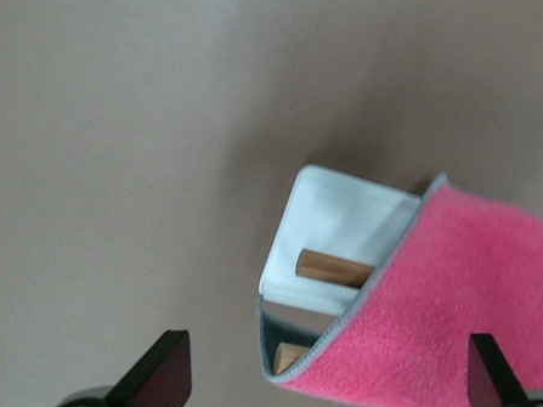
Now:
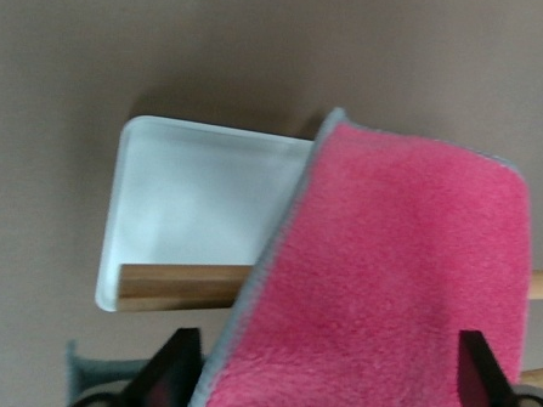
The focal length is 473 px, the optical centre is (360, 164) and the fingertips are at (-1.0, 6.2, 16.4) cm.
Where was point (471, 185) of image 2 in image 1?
[534, 241]
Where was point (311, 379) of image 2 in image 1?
[407, 340]
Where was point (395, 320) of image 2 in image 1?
[465, 318]
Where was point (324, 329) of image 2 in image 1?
[418, 310]
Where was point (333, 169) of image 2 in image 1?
[435, 213]
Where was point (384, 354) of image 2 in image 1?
[455, 336]
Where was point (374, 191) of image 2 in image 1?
[461, 232]
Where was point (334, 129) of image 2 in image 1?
[439, 188]
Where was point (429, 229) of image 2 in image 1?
[497, 265]
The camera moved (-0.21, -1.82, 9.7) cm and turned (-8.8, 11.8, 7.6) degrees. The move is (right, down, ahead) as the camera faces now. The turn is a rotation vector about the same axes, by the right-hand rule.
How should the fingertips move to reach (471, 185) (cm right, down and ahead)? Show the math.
Same point in image 1: (534, 241)
Lens distortion: small
Corrected for the turn = (534, 241) rotated by (8.8, -11.8, -7.6) degrees = (432, 150)
Disparity in x = 432 - 471 = -39 px
Pixels from centre = 432 - 360 = 72 px
Depth = (focal length × move right - pixels from centre × move ahead) / disparity = (473 × (-0.21) - 72 × 9.7) / (-39) = (-99.33 - 698.4) / (-39) = -797.73 / (-39) = 20.5 cm
Right of the camera = (x - centre x) × depth / focal length = (471 - 360) × 20.5 / 473 = 4.8 cm
Down from the camera = (y - centre y) × depth / focal length = (185 - 164) × 20.5 / 473 = 0.9 cm
From the fingertips = (right, down, depth) - fingertips = (4.8, 0.9, 20.5) - (-1.0, 6.2, 16.4) = (5.8, -5.3, 4.1) cm
If I closed now, would that point be between the fingertips? no
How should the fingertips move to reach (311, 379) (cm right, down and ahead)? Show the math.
Same point in image 1: (407, 340)
Lens distortion: small
Corrected for the turn = (407, 340) rotated by (8.8, -11.8, -7.6) degrees = (327, 260)
Disparity in y = 260 - 379 = -119 px
Pixels from centre = 260 - 164 = 96 px
Depth = (focal length × move down - pixels from centre × move ahead) / disparity = (473 × (-1.82) - 96 × 9.7) / (-119) = (-860.86 - 931.2) / (-119) = -1792.06 / (-119) = 15.1 cm
Right of the camera = (x - centre x) × depth / focal length = (311 - 360) × 15.1 / 473 = -1.6 cm
Down from the camera = (y - centre y) × depth / focal length = (379 - 164) × 15.1 / 473 = 6.9 cm
From the fingertips = (right, down, depth) - fingertips = (-1.6, 6.9, 15.1) - (-1.0, 6.2, 16.4) = (-0.6, 0.7, -1.3) cm
If I closed now, would that point be between the fingertips? yes
